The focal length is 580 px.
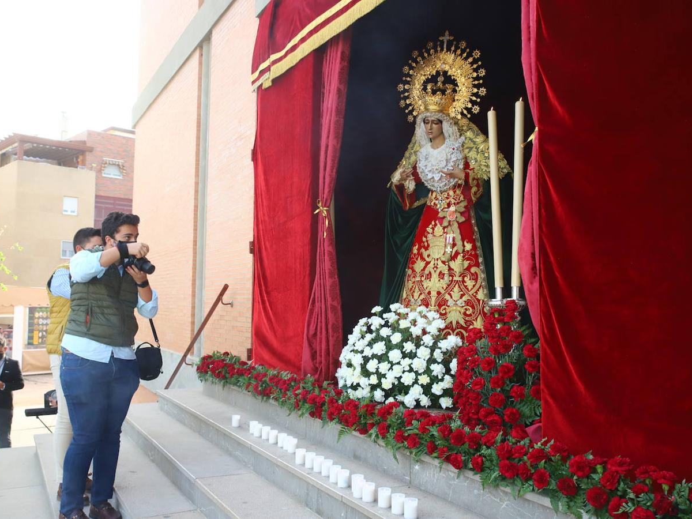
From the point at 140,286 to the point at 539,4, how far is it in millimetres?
2389

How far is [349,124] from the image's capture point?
199 inches

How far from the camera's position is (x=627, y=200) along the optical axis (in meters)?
2.19

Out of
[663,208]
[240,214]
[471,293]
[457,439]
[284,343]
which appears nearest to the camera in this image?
[663,208]

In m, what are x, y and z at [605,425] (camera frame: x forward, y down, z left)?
(2.18, 0.63, -0.99)

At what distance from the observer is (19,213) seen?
24695mm

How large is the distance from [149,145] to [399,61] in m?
8.32

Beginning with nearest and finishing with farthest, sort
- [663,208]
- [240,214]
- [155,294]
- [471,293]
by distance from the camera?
[663,208]
[155,294]
[471,293]
[240,214]

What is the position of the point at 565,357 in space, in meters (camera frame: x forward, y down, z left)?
(2.30, 0.39, -0.88)

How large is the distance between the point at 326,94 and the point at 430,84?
32.4 inches

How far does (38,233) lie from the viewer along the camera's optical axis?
25013 mm

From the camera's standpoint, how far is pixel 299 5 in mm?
4698

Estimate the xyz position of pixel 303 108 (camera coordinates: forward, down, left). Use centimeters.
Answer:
(482, -126, 35)

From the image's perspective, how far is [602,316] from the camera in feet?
7.32

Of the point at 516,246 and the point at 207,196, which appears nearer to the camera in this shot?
the point at 516,246

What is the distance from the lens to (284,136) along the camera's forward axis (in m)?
5.10

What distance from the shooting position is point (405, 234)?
4829mm

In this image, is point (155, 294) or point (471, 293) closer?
point (155, 294)

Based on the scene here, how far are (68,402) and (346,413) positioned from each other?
1477 mm

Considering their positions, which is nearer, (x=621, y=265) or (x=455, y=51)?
(x=621, y=265)

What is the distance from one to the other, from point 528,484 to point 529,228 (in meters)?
1.13

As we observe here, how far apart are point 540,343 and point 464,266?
70.7 inches

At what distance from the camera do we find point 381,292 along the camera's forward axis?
5039 millimetres
